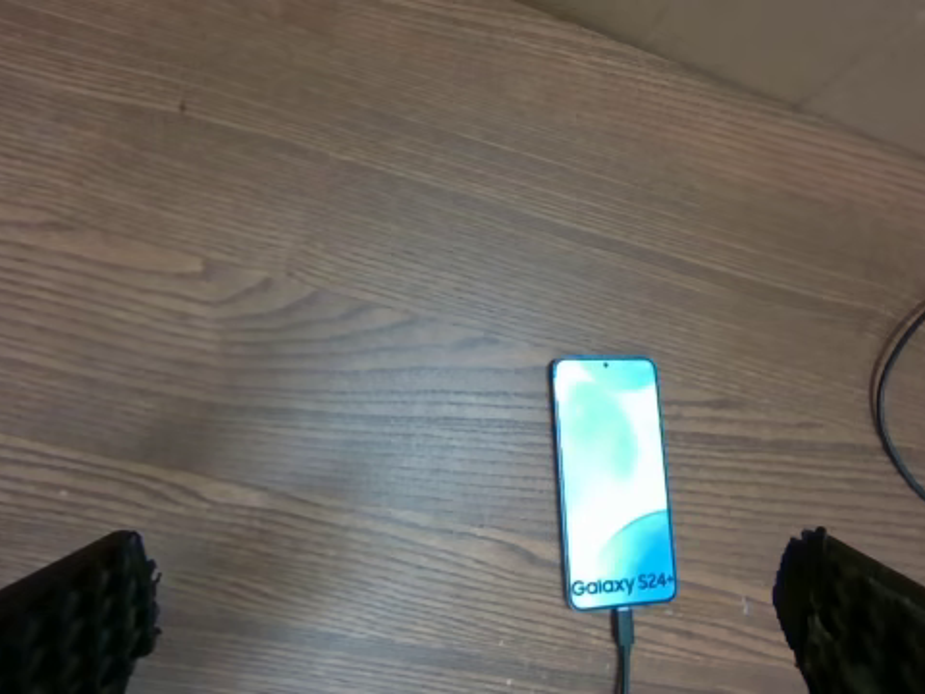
### How far off is the phone located at column 604, row 386 from whoever took this picture? Roughly is fine. Say it as you would aloud.
Forty-one centimetres.

